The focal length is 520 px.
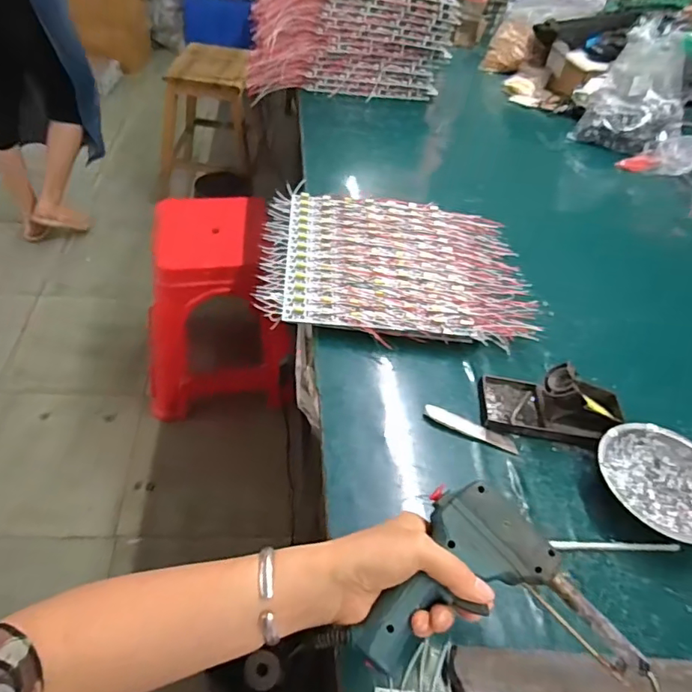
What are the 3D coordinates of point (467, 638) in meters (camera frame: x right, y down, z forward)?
(0.101, 0.245, 0.444)

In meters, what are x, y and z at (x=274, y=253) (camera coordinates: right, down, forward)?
(-0.105, -0.134, 0.748)

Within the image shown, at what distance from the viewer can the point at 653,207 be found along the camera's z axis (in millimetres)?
1246

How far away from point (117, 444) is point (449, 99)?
1388mm

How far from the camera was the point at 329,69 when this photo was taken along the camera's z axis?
1.164 metres

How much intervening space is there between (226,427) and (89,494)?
0.355 m

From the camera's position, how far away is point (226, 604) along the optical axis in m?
0.334

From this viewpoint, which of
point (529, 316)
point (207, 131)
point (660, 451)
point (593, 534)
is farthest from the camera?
point (207, 131)

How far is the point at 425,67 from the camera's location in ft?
4.030

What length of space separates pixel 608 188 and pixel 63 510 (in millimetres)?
1502

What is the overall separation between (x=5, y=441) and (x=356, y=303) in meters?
1.062

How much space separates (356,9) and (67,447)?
1208 mm

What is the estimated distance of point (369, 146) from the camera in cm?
127.5

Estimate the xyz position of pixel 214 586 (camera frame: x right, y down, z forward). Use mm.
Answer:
(-87, 158, 336)

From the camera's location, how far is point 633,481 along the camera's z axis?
22.10 inches

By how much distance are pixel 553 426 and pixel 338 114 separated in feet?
3.064

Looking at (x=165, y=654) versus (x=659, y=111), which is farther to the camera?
(x=659, y=111)

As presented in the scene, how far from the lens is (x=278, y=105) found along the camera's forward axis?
5.601ft

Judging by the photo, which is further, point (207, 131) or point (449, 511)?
point (207, 131)

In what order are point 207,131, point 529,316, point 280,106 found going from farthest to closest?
point 207,131 → point 280,106 → point 529,316

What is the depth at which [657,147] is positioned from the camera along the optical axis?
3.742 ft

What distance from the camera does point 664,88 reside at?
3.957 feet

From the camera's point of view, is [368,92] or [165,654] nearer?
[165,654]
